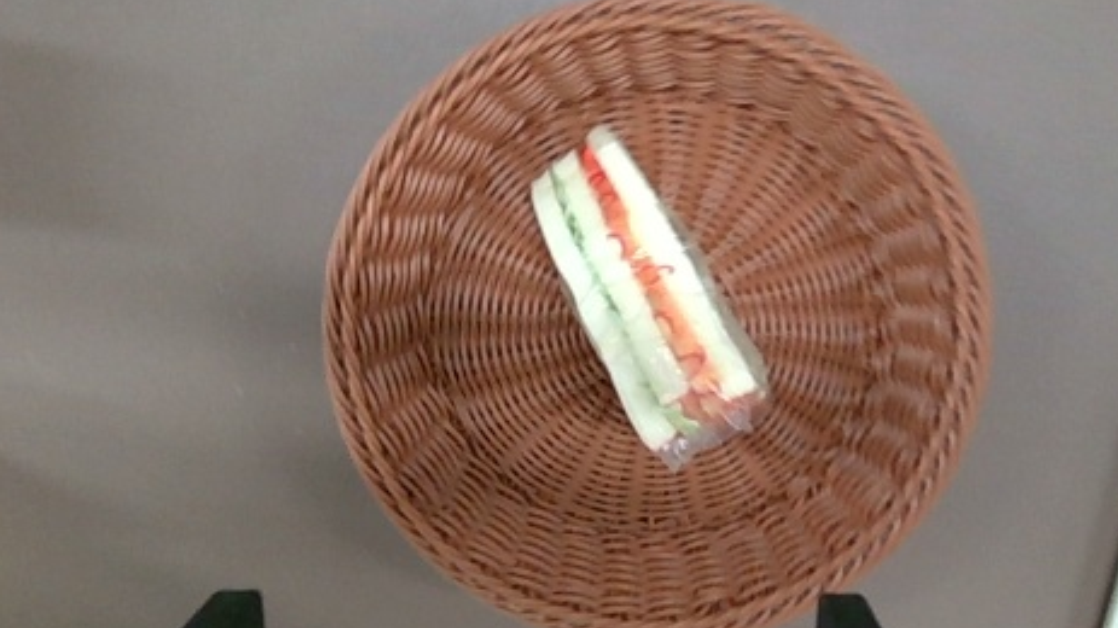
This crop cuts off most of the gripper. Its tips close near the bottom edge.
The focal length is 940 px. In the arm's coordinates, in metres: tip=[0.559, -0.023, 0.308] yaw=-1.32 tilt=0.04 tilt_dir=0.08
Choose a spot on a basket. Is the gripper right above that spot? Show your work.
Basket: at (817, 192)
Where the gripper would land: (585, 339)
Gap right in the picture ≈ 0.111 m
Gap up in the picture ≈ 0.069 m
Picture right, in the arm's axes = (cos(yaw), sin(yaw)) = (cos(-1.32), sin(-1.32)) = (0.248, -0.969)
Picture up, in the arm's axes = (-sin(yaw), cos(yaw)) = (0.969, 0.248)
Move = gap right × picture right + gap up × picture up = 0.111 × (0.248, -0.969) + 0.069 × (0.969, 0.248) = (0.094, -0.090) m
Target = tip + move = (0.559, -0.023) + (0.094, -0.090) = (0.653, -0.113) m
Length of the move = √(0.094² + (-0.090)²) = 0.130 m
Lined up (within 0.02 m)? 0.130 ≥ 0.02, so no
